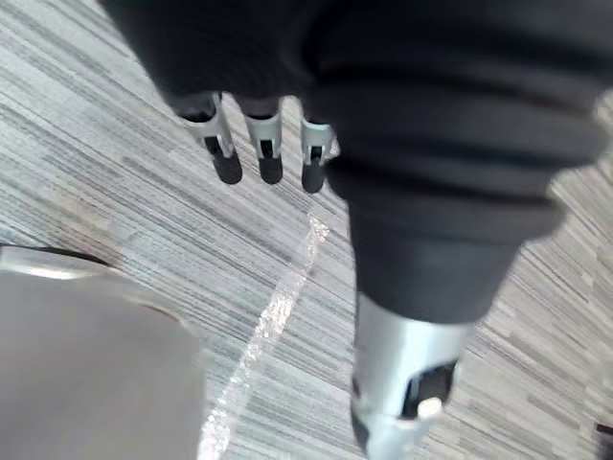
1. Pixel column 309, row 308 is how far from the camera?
581mm
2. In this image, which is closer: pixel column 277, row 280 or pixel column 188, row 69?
pixel column 188, row 69
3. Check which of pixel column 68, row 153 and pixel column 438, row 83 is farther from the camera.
pixel column 68, row 153
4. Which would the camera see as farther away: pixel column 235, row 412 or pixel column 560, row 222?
pixel column 235, row 412
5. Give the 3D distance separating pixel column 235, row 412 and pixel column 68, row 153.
501mm
